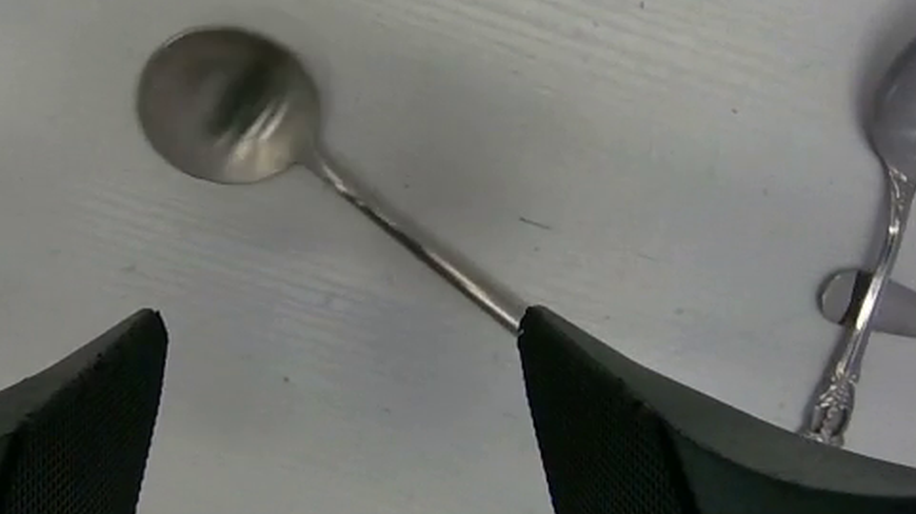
From where the picture was taken, the dull silver utensil at pixel <903, 313> is about 220mm away.
Only counting the approach direction, the silver spoon at pixel <227, 101> is forward of the fingertip plane by 88mm.
To be in line with the silver spoon at pixel <227, 101>, the fingertips should slide 35mm to the left.
